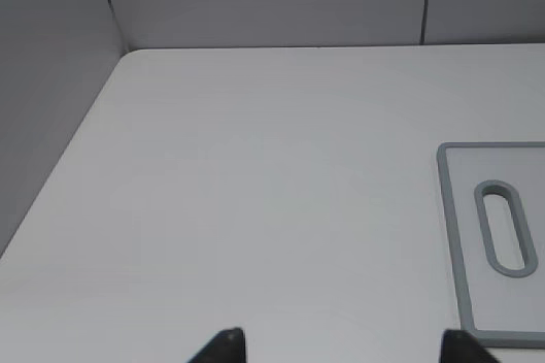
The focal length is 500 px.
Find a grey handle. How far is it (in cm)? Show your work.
Location: (498, 188)
Edges: (482, 235), (527, 222)
Apparent span = sqrt((527 - 482)^2 + (235 - 222)^2) = 47 px
Physical span ≈ 4.1 cm
Distance = focal length * physical span / apparent span = 500 * 4.1 / 47 = 43.6 cm
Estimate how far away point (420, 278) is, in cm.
41.9
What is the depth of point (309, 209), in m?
0.476
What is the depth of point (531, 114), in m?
0.554
